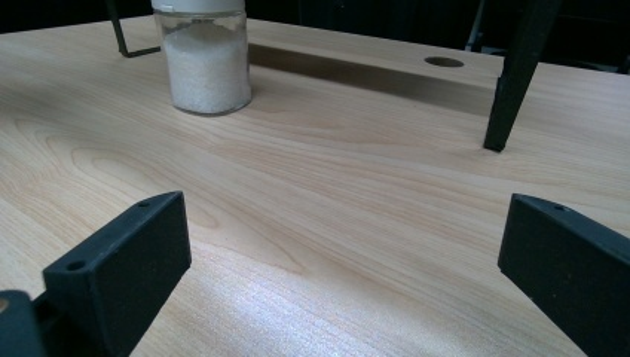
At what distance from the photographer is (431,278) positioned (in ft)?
0.581

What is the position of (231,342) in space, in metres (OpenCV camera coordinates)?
(-0.037, 0.073, 0.143)

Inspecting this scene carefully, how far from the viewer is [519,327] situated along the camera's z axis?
0.509 ft

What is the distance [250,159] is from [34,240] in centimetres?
14.7

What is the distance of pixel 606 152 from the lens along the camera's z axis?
12.11 inches

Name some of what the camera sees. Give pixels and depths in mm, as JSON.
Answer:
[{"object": "jar", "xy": [204, 63], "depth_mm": 313}]

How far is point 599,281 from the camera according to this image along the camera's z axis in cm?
6.4

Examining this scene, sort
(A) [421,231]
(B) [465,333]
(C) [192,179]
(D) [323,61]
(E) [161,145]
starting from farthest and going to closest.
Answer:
(D) [323,61]
(E) [161,145]
(C) [192,179]
(A) [421,231]
(B) [465,333]

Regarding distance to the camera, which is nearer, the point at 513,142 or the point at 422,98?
the point at 513,142

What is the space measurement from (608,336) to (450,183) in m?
0.199

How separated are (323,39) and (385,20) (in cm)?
165.4

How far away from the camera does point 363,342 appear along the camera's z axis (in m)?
0.146

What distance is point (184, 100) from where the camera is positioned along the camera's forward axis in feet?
1.102

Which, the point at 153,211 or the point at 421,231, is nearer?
the point at 153,211

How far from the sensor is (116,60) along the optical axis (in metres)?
0.487

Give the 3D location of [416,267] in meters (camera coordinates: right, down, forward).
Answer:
(0.058, 0.051, 0.184)

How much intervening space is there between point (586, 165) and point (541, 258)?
0.283m

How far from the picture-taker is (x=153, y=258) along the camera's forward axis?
74 millimetres
